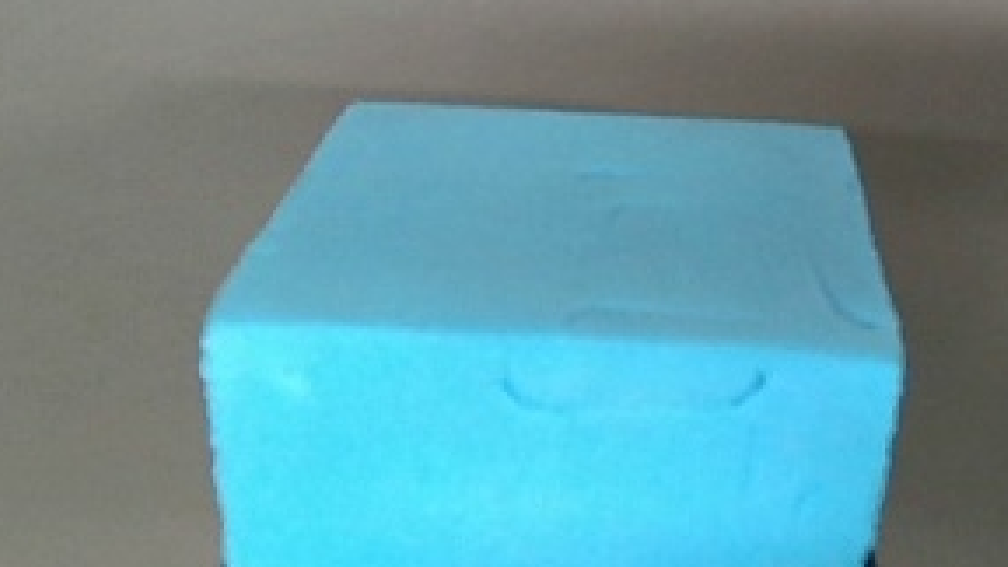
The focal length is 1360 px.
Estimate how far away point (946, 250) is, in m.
0.22
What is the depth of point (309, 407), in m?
0.12
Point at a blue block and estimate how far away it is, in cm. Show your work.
Position in the image: (558, 369)
Edge pixels: (215, 471), (880, 506)
Size in the image = √((880 - 215)² + (506 - 471)²) = 666 px
Actual size ≈ 6.0 cm
Depth = focal length × actual size / size in the image = 1360 × 6.0 / 666 = 12.3 cm
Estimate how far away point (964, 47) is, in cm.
21.4
